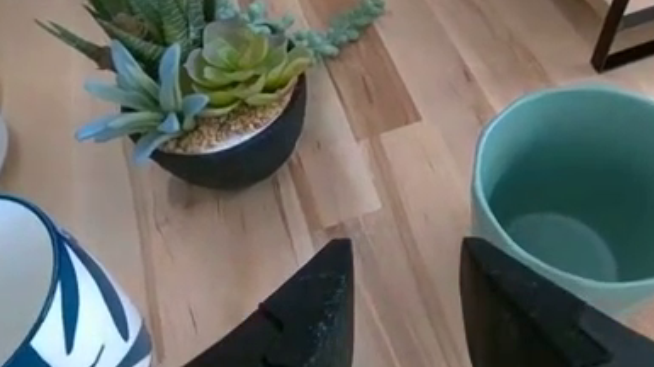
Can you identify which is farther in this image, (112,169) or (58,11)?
(58,11)

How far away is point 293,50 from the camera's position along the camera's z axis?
287 mm

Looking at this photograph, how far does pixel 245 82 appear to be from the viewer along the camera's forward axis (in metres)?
0.274

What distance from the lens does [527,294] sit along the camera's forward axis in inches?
3.07

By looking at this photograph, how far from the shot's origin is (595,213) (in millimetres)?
266

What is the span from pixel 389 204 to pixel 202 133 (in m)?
0.110

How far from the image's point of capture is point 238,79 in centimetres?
27.5

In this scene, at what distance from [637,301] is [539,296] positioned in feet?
0.440

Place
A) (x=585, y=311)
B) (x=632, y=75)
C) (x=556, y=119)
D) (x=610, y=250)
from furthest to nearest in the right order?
(x=632, y=75) → (x=610, y=250) → (x=556, y=119) → (x=585, y=311)

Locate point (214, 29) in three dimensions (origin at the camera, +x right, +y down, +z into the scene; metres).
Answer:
(-0.059, -0.082, 0.294)

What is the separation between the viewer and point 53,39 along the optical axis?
432 millimetres

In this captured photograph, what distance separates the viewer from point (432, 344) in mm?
268

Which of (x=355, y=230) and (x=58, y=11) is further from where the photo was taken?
(x=58, y=11)

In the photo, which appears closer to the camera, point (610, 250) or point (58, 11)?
point (610, 250)

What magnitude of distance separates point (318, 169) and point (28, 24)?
0.935 ft

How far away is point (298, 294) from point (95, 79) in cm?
37.3

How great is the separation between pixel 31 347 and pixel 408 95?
0.248 meters

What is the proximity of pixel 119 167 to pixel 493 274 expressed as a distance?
0.314 m

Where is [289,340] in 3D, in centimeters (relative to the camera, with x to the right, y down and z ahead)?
(-0.4, 1.8, 6.6)

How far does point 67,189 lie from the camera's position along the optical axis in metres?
0.353

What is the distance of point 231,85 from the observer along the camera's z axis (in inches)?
10.91

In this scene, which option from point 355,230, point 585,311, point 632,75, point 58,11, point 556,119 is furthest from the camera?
point 58,11

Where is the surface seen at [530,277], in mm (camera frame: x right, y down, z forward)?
(32, 15, 84)
